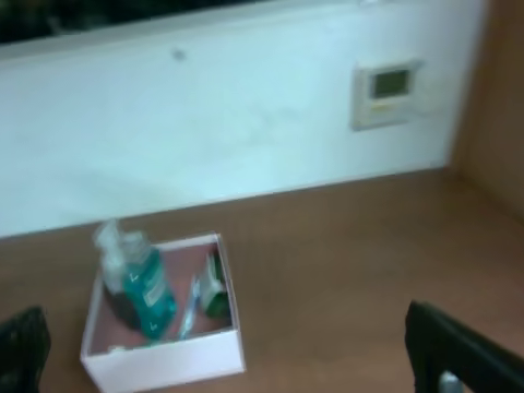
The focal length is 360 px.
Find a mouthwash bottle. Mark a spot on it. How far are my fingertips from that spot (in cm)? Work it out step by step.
Where the fingertips would meet: at (216, 325), depth ≈ 9.5 cm
Mouthwash bottle: at (139, 296), depth ≈ 48.7 cm
Ahead = object depth − fingertip depth = 48.7 − 9.5 = 39.2 cm
Right of the fingertips ≈ -10.7 cm
Down from the fingertips ≈ 10.4 cm
Straight-line distance = √(ahead² + right² + down²) = √(39.2² + (-10.7)² + 10.4²) = 41.9 cm
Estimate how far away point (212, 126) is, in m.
0.735
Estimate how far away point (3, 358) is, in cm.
7.7
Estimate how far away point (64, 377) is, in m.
0.504
